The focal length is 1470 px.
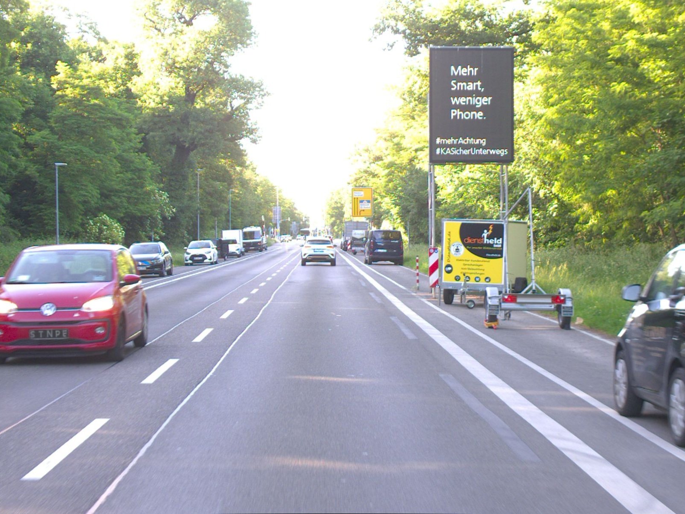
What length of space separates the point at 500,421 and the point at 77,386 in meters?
4.77

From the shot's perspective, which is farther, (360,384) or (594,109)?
(594,109)

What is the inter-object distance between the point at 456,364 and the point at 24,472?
8904 mm

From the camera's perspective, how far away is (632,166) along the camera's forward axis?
1815 inches

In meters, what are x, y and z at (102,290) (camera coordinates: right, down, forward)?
(-2.98, 0.42, 18.23)

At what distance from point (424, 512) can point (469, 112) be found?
31582 millimetres

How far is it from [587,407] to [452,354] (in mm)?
5976

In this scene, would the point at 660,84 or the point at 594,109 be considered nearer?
the point at 660,84

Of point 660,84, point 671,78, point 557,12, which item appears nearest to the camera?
point 671,78

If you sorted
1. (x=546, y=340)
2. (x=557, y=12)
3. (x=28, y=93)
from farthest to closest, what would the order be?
1. (x=28, y=93)
2. (x=557, y=12)
3. (x=546, y=340)

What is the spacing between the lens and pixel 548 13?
181 feet

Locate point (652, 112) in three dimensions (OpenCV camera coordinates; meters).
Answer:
(8.27, -3.84, 39.15)

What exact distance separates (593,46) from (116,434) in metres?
31.7

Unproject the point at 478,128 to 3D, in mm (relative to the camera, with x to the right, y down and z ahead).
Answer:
(3622, -3415, 39249)

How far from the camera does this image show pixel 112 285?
18426mm

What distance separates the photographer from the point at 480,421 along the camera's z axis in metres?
12.2

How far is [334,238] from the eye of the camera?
7638 cm

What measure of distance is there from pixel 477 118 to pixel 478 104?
369 mm

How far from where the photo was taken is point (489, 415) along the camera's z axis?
1253 cm

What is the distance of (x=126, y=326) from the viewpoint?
1814 cm

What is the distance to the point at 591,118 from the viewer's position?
41315mm

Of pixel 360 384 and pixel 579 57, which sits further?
pixel 579 57

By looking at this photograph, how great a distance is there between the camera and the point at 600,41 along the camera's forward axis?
1650 inches
